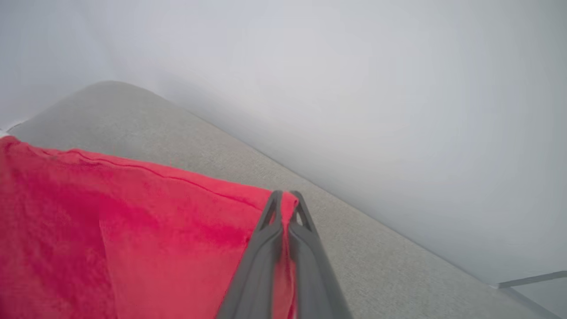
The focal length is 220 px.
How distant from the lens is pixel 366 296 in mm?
249

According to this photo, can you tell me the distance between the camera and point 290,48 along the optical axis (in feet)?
1.03

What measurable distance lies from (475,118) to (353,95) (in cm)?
15.0

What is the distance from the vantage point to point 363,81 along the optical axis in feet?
0.98

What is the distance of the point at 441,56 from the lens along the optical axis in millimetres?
232

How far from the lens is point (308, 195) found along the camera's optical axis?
1.055ft

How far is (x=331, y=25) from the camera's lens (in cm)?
26.4

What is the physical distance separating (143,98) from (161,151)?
0.516 feet

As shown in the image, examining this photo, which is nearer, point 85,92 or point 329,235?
point 329,235

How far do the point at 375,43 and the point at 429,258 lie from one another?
28.5 cm

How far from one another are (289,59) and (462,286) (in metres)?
0.39

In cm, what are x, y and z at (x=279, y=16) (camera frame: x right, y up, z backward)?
(-0.4, 18.7, -28.5)

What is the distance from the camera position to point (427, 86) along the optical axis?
26.2 cm

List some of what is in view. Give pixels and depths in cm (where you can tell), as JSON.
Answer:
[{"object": "hem", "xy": [283, 200]}, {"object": "pale wall", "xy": [354, 89], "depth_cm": 31.3}]

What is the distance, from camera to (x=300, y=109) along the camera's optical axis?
388 millimetres

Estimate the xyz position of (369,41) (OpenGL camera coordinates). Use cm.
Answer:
(10.2, 13.8, -25.7)

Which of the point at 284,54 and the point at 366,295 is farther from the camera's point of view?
the point at 284,54

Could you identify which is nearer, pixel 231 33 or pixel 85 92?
pixel 231 33
